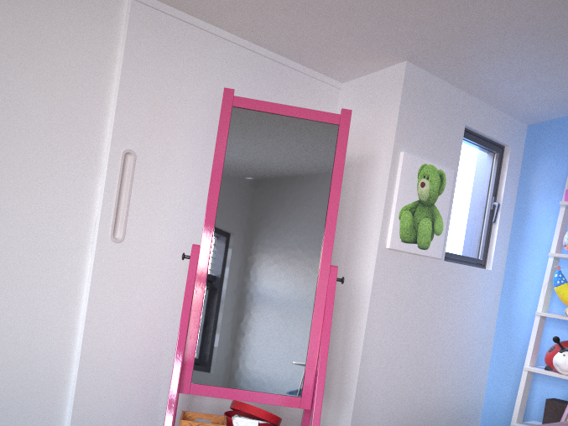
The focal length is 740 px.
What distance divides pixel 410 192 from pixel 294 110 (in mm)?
857

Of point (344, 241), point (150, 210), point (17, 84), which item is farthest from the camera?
point (344, 241)

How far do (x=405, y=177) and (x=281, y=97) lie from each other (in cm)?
66

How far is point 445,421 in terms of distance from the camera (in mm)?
3848

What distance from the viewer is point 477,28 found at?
309cm

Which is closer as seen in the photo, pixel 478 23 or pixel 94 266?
pixel 94 266

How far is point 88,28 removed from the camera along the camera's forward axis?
2686 millimetres

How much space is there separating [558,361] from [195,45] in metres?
2.21

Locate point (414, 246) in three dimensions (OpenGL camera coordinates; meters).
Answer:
(0.61, -0.16, -3.49)

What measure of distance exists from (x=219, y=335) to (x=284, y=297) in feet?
0.92

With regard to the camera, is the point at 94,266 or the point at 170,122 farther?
the point at 170,122

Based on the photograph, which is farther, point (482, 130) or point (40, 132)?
point (482, 130)

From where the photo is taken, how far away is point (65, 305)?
8.75 feet

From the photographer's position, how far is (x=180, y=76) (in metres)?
2.95

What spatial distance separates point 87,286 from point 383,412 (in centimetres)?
155

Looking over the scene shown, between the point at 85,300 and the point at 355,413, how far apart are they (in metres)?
1.33

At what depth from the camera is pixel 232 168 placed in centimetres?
280

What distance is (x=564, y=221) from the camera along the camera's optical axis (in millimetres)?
3838

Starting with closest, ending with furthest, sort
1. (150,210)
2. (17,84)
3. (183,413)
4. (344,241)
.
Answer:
(17,84), (183,413), (150,210), (344,241)

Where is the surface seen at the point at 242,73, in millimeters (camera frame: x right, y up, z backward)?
(-174, 579, -3177)

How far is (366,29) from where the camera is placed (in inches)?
121

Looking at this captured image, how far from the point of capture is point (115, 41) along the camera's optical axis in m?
2.76

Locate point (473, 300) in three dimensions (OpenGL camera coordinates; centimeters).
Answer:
(102, -47, -396)
